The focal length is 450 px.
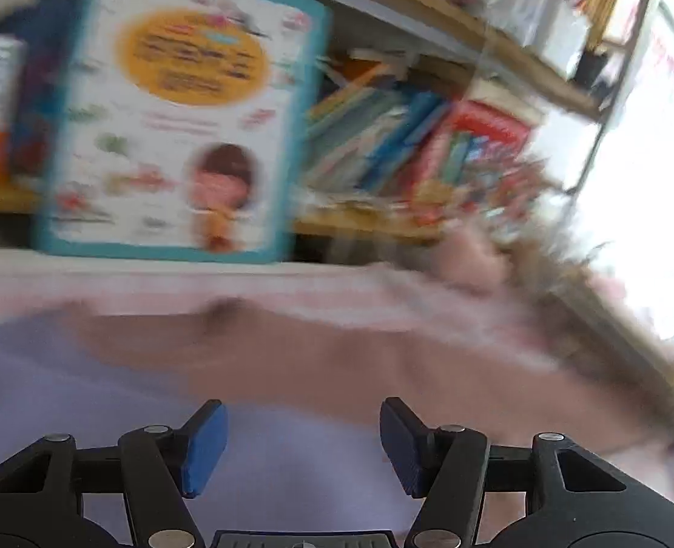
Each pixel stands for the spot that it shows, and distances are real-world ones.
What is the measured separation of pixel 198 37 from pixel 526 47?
393 mm

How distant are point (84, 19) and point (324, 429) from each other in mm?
378

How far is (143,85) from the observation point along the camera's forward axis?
1.144 feet

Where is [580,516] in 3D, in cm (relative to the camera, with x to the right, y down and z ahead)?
(4.1, 3.9, 5.9)

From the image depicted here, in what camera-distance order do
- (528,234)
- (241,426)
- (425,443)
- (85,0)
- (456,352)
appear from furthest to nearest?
(528,234) > (456,352) > (85,0) > (241,426) > (425,443)

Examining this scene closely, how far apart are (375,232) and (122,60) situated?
0.344 m

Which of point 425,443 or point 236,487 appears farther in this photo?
point 236,487

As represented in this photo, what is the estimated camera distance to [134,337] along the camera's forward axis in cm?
28.8

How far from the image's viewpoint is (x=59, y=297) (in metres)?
0.305

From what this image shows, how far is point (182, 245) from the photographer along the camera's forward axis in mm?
410

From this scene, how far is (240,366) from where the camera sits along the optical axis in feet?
0.982

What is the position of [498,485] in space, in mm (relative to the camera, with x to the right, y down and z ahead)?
(37, 47, 90)

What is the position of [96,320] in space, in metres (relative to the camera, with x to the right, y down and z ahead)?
(-0.169, 0.031, 0.287)

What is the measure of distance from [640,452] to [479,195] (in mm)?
428

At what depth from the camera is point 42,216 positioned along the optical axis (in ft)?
1.092

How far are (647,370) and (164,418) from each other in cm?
50.6

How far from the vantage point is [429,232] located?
1.969 feet

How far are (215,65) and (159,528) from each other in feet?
1.323

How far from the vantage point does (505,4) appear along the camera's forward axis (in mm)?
434

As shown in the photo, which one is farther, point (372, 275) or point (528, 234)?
point (528, 234)

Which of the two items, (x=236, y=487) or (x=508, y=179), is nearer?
(x=236, y=487)

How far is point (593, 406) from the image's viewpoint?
42.9 cm

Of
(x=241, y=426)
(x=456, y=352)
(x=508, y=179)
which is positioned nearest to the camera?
(x=241, y=426)
